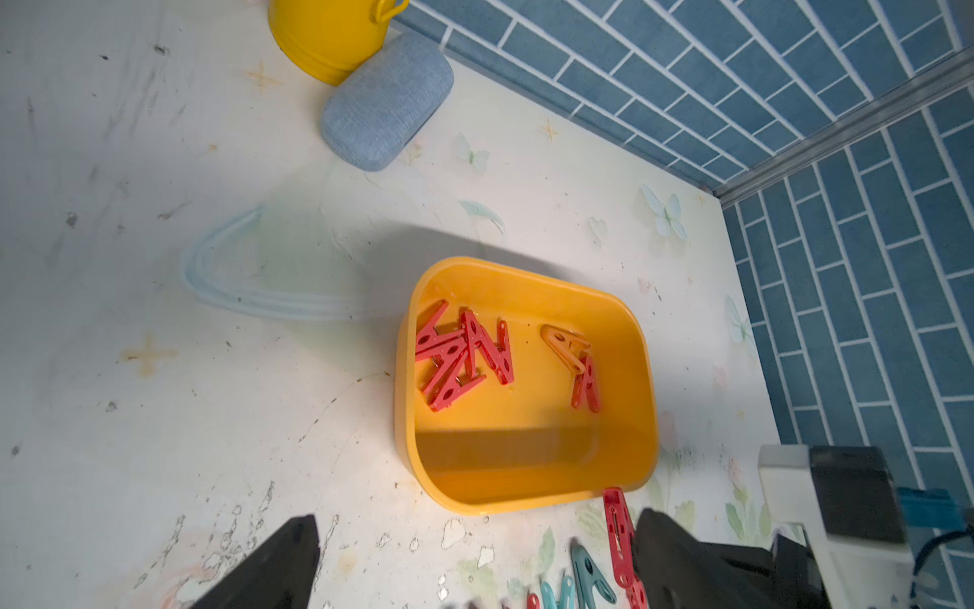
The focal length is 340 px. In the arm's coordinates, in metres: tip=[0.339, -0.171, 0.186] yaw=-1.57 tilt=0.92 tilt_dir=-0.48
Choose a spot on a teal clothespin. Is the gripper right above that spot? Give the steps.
Teal clothespin: pixel (590, 578)
Going straight down, the gripper lands at: (345, 471)
Gap right in the image ≈ 0.217 m
Gap up in the image ≈ -0.091 m
Image right, in the arm's axes = (cos(yaw), sin(yaw)) = (cos(-1.57), sin(-1.57)) = (0.001, -1.000)
Image up, in the arm's axes = (-sin(yaw), cos(yaw)) = (1.000, 0.001)
Move = gap right · image right + gap up · image up = 0.217 · (0.001, -1.000) + (-0.091) · (1.000, 0.001) = (-0.091, -0.217) m
Goal = tip + move = (0.339, -0.171) + (-0.091, -0.217) = (0.248, -0.388) m
Distance to move = √((-0.091)² + (-0.217)²) = 0.235 m
Lined up (within 0.02 m)? 0.235 ≥ 0.02, so no
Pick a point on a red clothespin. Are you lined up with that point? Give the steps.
Red clothespin: pixel (614, 500)
Going straight down, the gripper lands at: (345, 471)
Gap right in the image ≈ 0.183 m
Gap up in the image ≈ -0.022 m
Image right, in the arm's axes = (cos(yaw), sin(yaw)) = (cos(-1.57), sin(-1.57)) = (0.001, -1.000)
Image up, in the arm's axes = (-sin(yaw), cos(yaw)) = (1.000, 0.001)
Move = gap right · image right + gap up · image up = 0.183 · (0.001, -1.000) + (-0.022) · (1.000, 0.001) = (-0.022, -0.183) m
Goal = tip + move = (0.339, -0.171) + (-0.022, -0.183) = (0.317, -0.354) m
Distance to move = √((-0.022)² + (-0.183)²) = 0.184 m
Lined up (within 0.02 m)? 0.184 ≥ 0.02, so no
